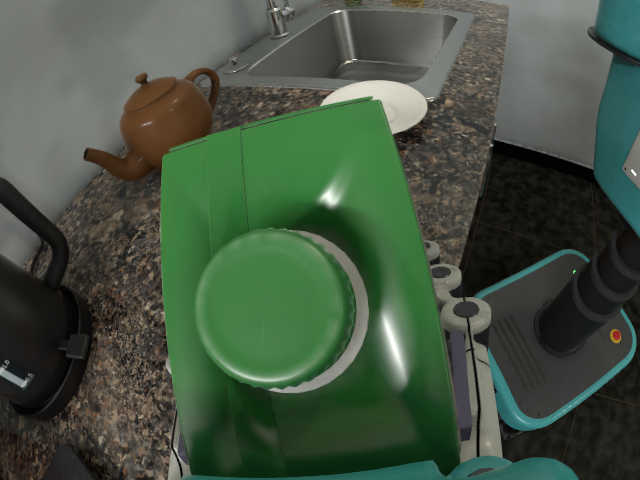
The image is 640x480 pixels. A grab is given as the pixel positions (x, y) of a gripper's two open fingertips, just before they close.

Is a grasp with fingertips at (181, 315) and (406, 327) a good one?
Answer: Yes

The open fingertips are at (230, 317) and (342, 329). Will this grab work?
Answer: No

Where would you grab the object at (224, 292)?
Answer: [[268, 435], [303, 193]]

